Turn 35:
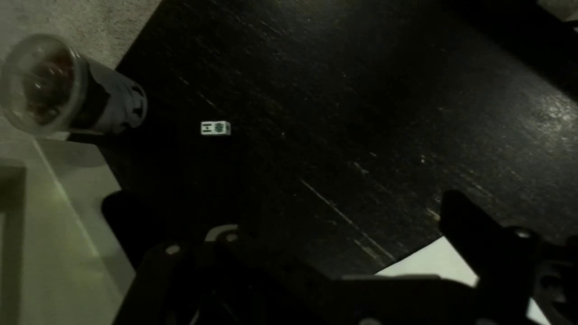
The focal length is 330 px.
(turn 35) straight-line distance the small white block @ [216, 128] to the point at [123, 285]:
20.0 centimetres.
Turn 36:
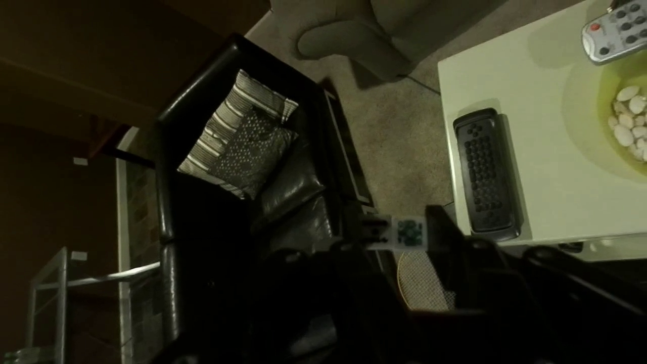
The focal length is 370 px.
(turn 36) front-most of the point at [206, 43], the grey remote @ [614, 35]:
The grey remote @ [614, 35].
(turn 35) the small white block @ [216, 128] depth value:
40.3 centimetres.
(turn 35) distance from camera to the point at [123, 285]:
35.2 centimetres.
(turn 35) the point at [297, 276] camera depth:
8.9 centimetres.
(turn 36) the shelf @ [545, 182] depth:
39.4 centimetres.
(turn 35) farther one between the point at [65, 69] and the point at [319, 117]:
The point at [319, 117].
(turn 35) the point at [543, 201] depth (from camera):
31.9 centimetres.
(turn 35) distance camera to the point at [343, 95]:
37.5 centimetres.
